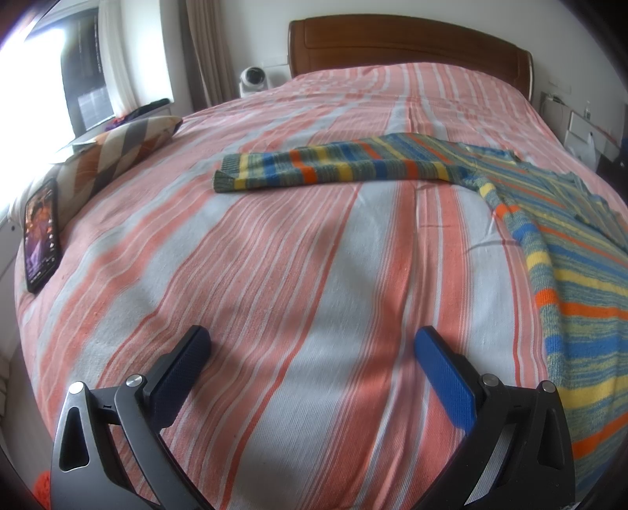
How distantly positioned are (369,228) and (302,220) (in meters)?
0.041

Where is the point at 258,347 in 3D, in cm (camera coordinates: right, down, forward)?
(-2.1, 3.5, 9.2)

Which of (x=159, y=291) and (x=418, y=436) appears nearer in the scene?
(x=418, y=436)

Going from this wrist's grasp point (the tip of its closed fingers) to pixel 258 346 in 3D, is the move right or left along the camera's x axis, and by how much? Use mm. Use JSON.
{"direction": "left", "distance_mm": 21}

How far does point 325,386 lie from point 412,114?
1.653 ft

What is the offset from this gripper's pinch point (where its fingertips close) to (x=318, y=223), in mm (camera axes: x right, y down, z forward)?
(5, -57, 15)

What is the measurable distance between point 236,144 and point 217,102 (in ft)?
6.478

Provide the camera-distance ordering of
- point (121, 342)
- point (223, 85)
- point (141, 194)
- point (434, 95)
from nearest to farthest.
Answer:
1. point (121, 342)
2. point (141, 194)
3. point (434, 95)
4. point (223, 85)

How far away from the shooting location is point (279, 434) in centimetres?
6.7

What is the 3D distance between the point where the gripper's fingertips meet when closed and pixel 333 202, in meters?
0.081

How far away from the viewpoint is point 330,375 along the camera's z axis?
82mm

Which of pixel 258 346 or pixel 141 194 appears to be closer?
pixel 258 346

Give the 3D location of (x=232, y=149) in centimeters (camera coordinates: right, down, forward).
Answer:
(-9.7, -13.5, 26.5)

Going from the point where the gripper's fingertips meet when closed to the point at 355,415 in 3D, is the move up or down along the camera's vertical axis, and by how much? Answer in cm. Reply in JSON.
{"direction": "down", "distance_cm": 1.9}

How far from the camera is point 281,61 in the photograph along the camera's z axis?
1.491 metres

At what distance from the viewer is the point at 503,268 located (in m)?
0.107

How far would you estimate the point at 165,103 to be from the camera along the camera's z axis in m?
1.405

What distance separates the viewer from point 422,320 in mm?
94

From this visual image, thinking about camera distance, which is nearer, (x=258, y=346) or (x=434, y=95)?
(x=258, y=346)

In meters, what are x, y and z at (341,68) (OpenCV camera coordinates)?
(0.207, -1.323, 1.289)

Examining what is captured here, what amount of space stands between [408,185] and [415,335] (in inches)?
5.08

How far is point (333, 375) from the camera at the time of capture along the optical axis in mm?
82

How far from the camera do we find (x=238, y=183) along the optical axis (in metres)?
0.182

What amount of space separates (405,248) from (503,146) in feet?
1.292

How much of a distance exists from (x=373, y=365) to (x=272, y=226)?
10.0cm

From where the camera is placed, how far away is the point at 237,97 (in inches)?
68.43

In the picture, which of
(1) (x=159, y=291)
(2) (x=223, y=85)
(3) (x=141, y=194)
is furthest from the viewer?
(2) (x=223, y=85)
